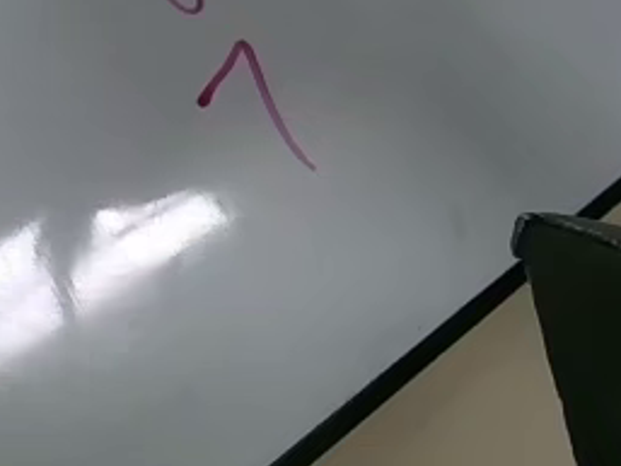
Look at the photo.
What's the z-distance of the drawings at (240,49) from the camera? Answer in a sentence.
The drawings at (240,49) sits 24.0cm from the camera.
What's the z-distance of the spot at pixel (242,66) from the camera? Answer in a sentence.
The spot at pixel (242,66) sits 23.9cm from the camera.
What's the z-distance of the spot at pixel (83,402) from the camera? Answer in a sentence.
The spot at pixel (83,402) sits 18.6cm from the camera.
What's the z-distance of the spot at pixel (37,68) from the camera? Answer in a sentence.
The spot at pixel (37,68) sits 20.5cm from the camera.
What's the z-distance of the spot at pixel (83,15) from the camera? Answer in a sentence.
The spot at pixel (83,15) sits 21.6cm from the camera.
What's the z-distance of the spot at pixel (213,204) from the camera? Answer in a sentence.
The spot at pixel (213,204) sits 22.1cm from the camera.
